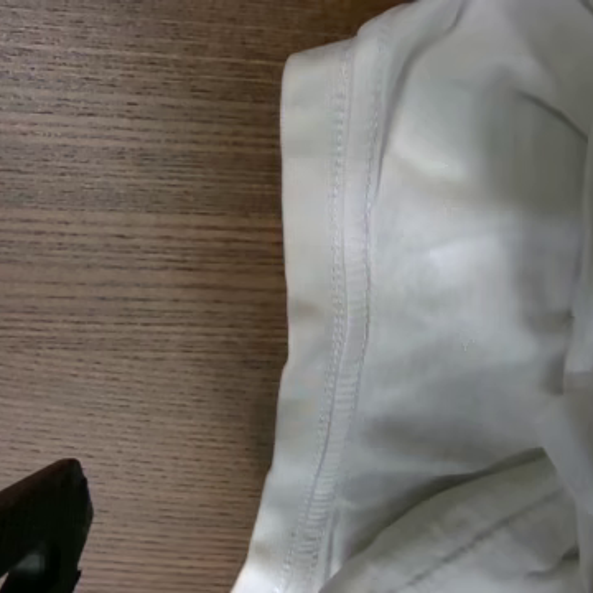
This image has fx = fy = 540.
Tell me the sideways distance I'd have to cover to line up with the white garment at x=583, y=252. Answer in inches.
Right 2.2 in
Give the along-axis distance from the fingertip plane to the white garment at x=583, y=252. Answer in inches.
Approx. 1.9 in
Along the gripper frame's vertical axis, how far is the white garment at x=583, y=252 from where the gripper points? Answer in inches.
Up 1.0 in
